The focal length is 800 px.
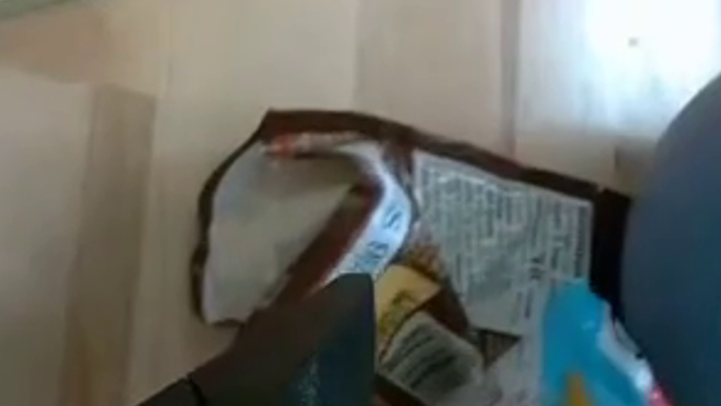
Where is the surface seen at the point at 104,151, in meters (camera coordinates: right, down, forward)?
(-0.048, -0.010, 0.163)

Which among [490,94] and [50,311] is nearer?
[50,311]

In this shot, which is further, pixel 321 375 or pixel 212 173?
pixel 212 173

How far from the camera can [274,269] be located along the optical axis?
151mm

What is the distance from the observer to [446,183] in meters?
0.191

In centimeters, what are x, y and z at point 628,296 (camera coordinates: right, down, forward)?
(6.8, 2.4, 19.6)

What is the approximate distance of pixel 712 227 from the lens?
0.518ft

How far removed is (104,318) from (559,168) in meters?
0.122

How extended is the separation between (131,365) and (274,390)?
91 millimetres

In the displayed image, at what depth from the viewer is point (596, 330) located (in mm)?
108

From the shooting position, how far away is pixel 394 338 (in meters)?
0.164

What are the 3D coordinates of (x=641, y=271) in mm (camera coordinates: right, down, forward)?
(67, 17, 186)

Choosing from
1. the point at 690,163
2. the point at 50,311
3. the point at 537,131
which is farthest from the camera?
the point at 537,131

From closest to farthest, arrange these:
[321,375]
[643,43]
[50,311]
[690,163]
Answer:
[321,375] < [50,311] < [690,163] < [643,43]

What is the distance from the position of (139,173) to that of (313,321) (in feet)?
0.276

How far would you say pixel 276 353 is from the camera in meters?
0.084

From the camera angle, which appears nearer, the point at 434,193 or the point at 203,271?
the point at 203,271

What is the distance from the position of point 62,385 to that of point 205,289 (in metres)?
0.029

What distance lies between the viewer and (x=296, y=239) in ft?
0.489

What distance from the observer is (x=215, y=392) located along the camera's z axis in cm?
7.6

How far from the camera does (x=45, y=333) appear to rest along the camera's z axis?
154 millimetres

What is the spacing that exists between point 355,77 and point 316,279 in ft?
0.205
